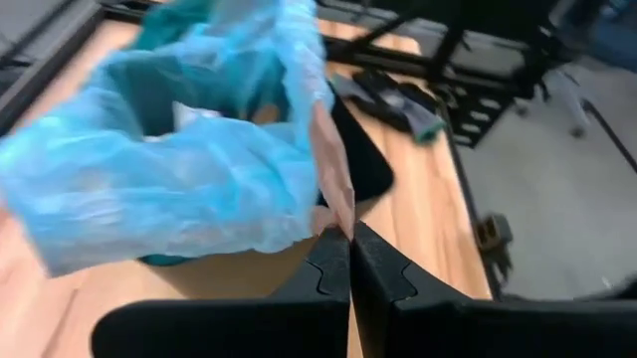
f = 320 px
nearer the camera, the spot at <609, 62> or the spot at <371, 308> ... spot at <371, 308>
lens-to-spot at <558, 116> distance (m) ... 2.3
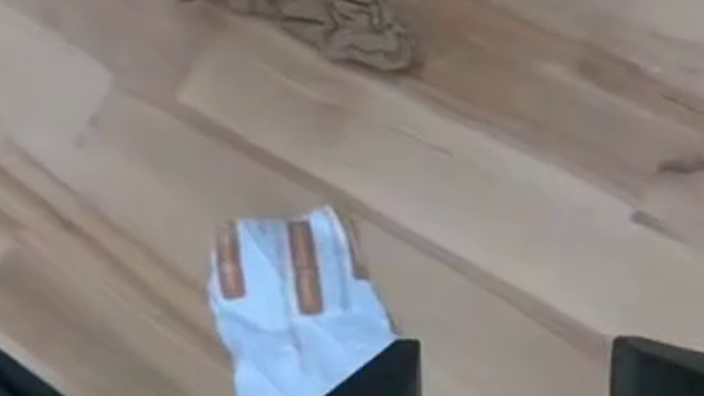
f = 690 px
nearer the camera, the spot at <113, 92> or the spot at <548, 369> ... spot at <548, 369>
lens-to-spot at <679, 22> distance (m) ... 0.3
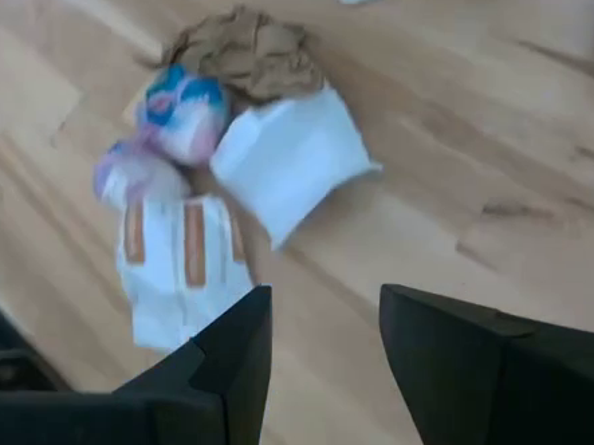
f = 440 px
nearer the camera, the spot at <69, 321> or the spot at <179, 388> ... spot at <179, 388>
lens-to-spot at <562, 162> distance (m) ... 0.2
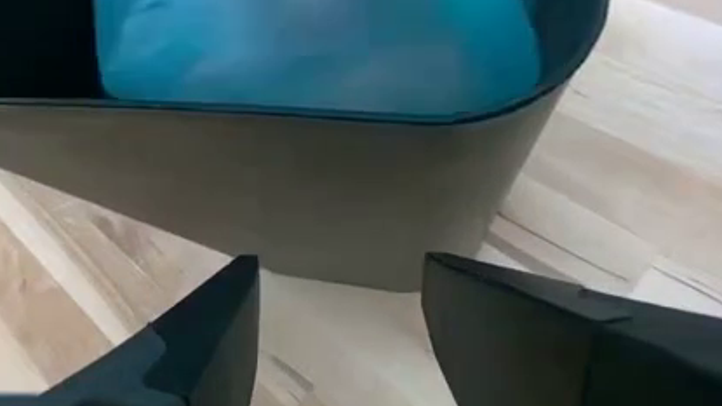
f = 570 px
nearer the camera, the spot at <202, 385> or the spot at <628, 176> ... spot at <202, 385>
